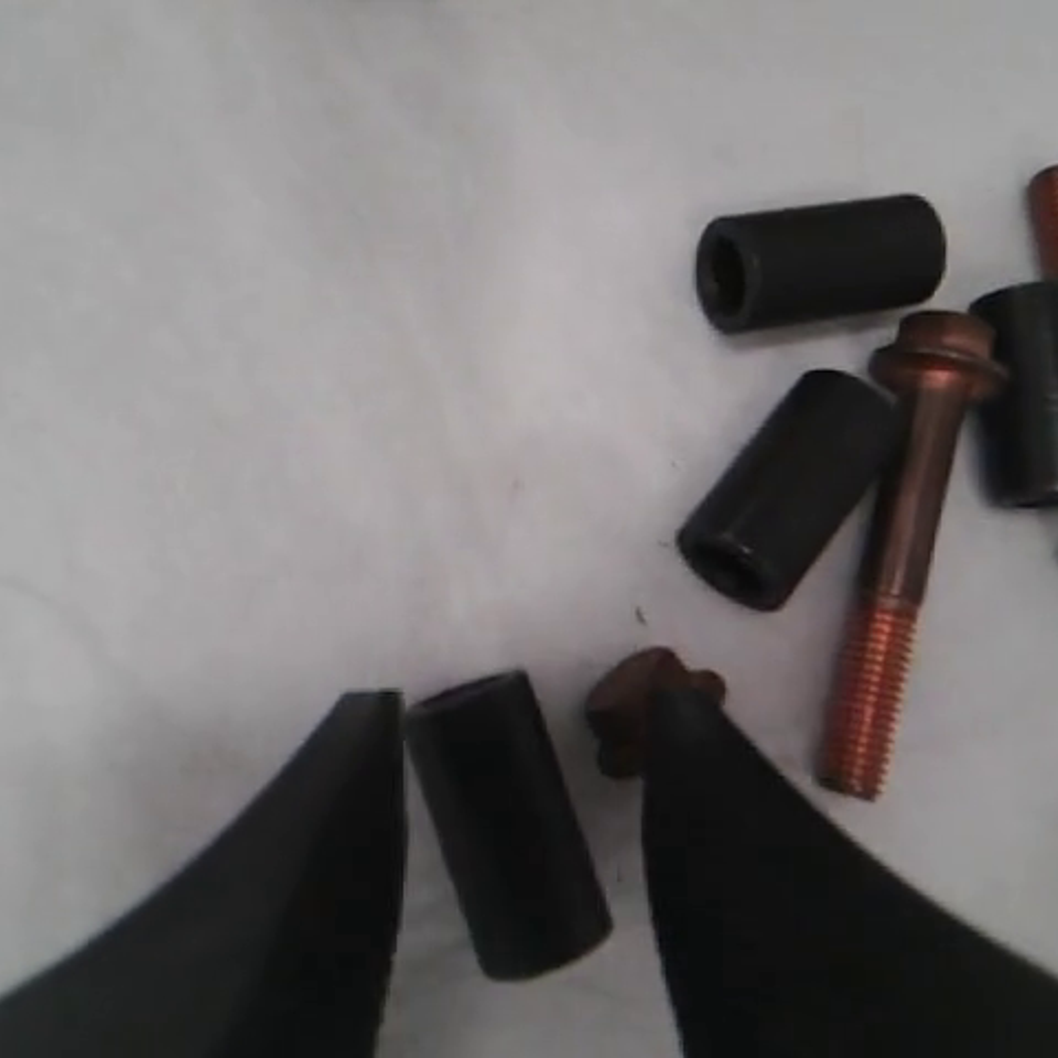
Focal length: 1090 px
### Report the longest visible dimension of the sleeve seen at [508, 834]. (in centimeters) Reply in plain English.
The longest visible dimension of the sleeve seen at [508, 834] is 3 cm.

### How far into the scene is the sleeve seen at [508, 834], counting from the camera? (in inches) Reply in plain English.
Measured from the camera, the sleeve seen at [508, 834] is 5 in away.

